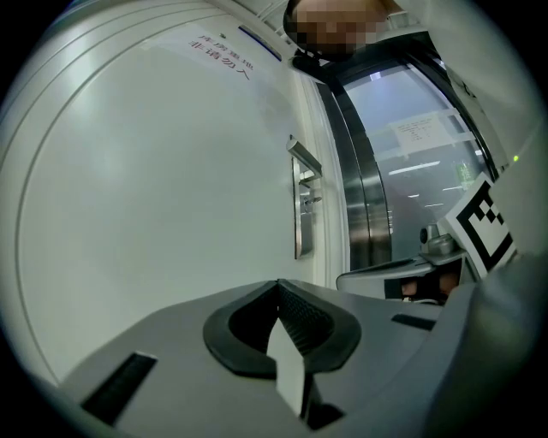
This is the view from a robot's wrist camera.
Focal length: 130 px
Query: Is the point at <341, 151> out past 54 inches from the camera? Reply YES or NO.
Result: NO
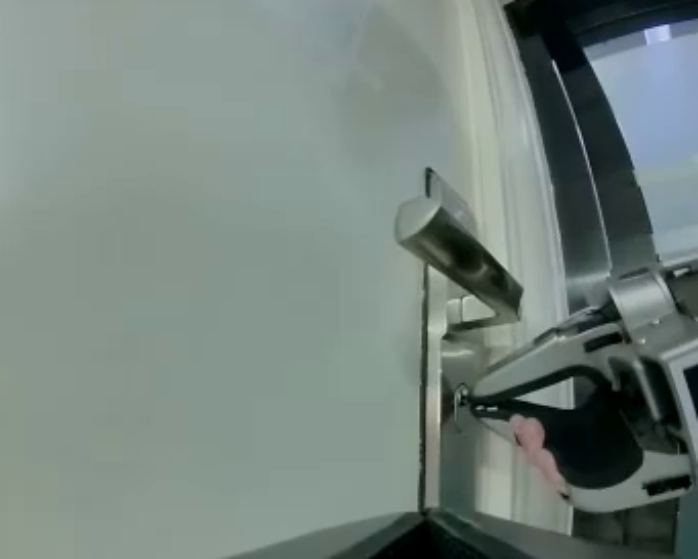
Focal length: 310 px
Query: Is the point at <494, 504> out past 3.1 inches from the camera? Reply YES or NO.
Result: YES
